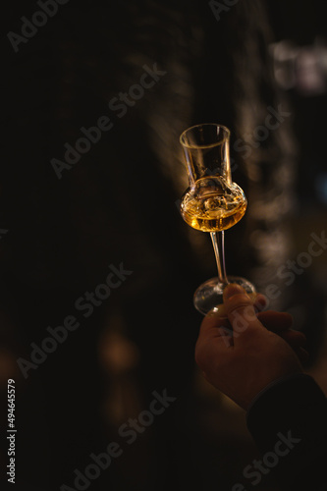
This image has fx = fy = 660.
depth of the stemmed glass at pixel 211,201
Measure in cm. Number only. 56.6
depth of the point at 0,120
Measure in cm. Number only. 54.9
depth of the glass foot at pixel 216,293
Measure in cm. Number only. 65.1
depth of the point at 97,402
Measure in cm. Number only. 67.4
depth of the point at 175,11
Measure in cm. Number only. 60.1
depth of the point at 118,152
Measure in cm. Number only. 60.2
